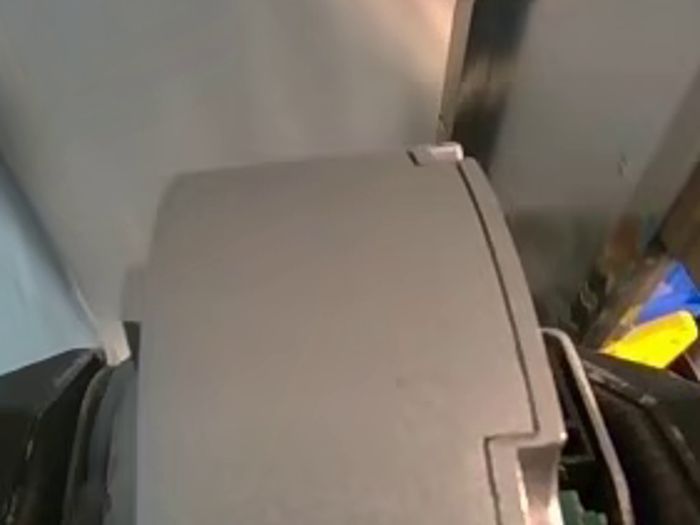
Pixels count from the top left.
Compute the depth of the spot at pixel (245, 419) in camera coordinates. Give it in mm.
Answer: It's 69 mm away.
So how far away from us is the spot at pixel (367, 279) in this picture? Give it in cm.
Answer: It's about 7.8 cm away.
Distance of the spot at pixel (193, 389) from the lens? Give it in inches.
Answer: Looks like 2.8 in.
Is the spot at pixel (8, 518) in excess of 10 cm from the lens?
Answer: No.
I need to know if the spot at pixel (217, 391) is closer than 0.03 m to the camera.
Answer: No.
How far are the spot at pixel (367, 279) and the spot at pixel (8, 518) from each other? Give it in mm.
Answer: About 32 mm apart.
